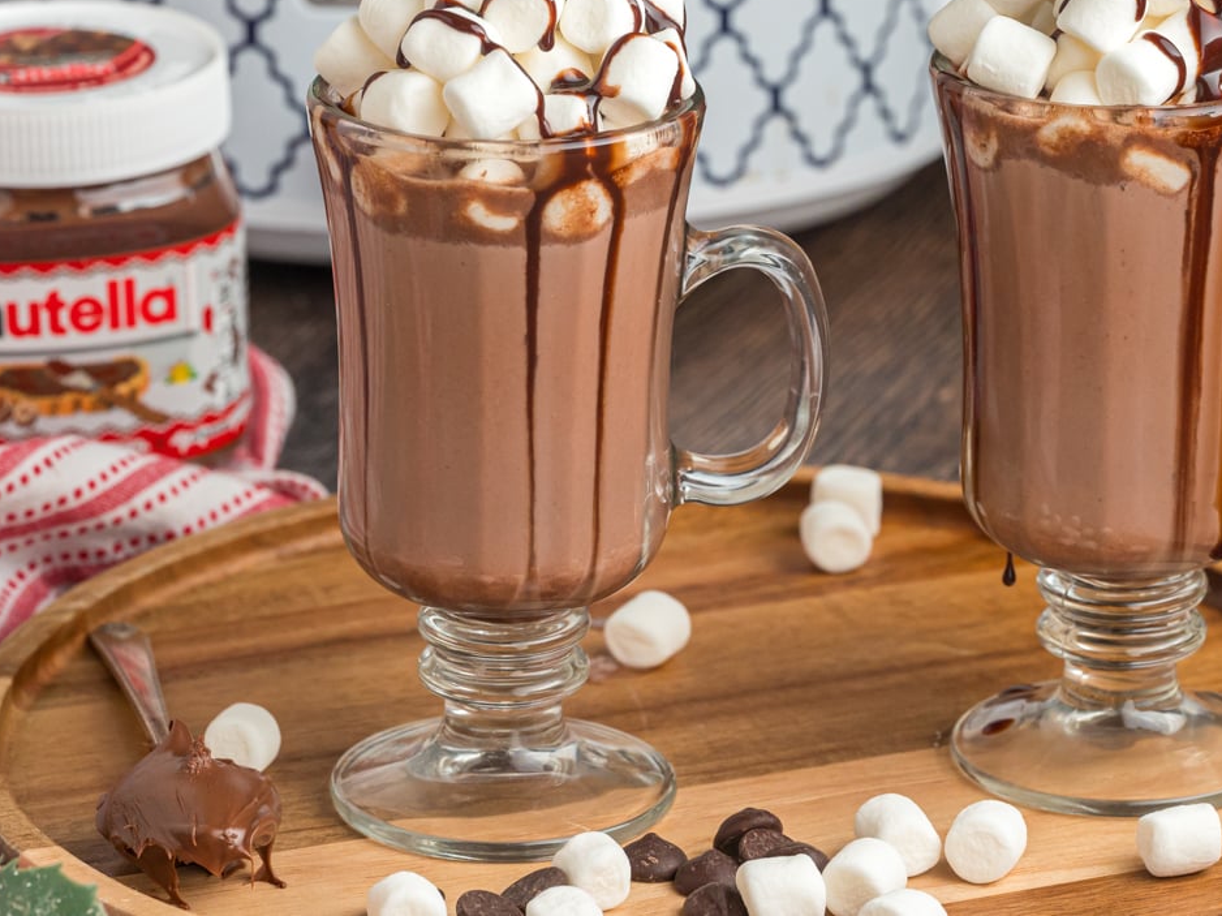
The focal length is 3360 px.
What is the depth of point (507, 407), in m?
0.65
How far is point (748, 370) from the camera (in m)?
0.98
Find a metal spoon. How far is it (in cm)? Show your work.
Location: (134, 674)
Opposite edges: (110, 624), (164, 738)
Size in pixels = sqrt((164 - 110)^2 + (738 - 624)^2) = 126 px
Actual size: about 2.8 cm
Distance = focal length * actual size / size in pixels = 3360 * 2.8 / 126 = 74.7 cm
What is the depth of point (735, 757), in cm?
71.3
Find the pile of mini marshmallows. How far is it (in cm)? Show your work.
Location: (512, 46)
Opposite edges: (313, 61), (682, 35)
Size in pixels = sqrt((682 - 313)^2 + (61 - 35)^2) = 370 px
Actual size: about 7.0 cm
Distance = focal length * actual size / size in pixels = 3360 * 7.0 / 370 = 63.6 cm
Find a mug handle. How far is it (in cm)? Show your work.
Location: (804, 374)
Opposite edges: (753, 499), (766, 229)
Size in pixels = sqrt((766 - 753)^2 + (499 - 229)^2) = 270 px
Actual size: about 5.6 cm
Distance = focal length * actual size / size in pixels = 3360 * 5.6 / 270 = 69.7 cm
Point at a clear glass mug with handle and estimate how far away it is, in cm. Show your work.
Location: (520, 448)
Opposite edges: (495, 855), (546, 142)
Size in pixels = sqrt((546 - 495)^2 + (855 - 142)^2) = 715 px
Actual size: about 14.0 cm
Distance = focal length * actual size / size in pixels = 3360 * 14.0 / 715 = 65.8 cm
